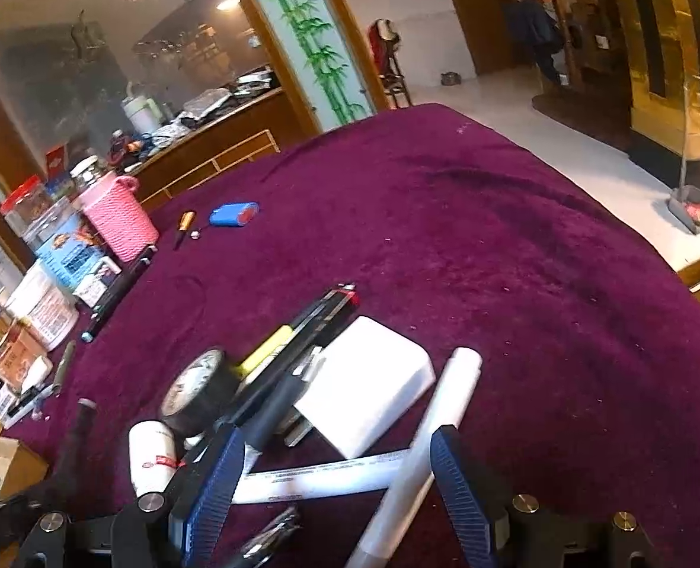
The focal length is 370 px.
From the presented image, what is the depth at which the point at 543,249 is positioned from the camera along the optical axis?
207mm

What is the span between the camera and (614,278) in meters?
0.16

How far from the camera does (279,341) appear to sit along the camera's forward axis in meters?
0.22

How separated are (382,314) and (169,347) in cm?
18.6

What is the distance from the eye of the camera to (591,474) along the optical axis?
0.10 meters

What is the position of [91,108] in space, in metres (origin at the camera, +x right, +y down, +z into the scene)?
(-1.001, -0.747, 1.057)

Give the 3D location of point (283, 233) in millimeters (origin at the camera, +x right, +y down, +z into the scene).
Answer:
(-65, -51, 357)

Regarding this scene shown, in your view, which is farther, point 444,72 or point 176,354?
point 444,72

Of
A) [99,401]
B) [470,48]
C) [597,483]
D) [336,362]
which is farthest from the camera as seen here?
[470,48]

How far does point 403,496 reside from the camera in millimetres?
110

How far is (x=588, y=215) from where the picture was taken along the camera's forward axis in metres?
0.21

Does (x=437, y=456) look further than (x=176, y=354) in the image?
No

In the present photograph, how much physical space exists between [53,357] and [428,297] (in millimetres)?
503

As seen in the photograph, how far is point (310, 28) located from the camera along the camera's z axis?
3.375 feet

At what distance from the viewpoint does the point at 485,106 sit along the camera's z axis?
284.3 centimetres

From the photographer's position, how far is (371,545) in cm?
10.1

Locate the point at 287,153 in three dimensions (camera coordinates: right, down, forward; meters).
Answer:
(-0.102, -0.224, 0.585)

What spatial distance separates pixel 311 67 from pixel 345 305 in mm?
1198

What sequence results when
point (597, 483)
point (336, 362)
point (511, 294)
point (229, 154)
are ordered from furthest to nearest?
point (229, 154)
point (511, 294)
point (336, 362)
point (597, 483)

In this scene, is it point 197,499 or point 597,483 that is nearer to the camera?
point 197,499

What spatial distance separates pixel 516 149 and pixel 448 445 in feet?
1.08

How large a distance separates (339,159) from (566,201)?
1.047 ft

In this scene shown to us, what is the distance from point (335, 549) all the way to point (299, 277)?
0.20 m
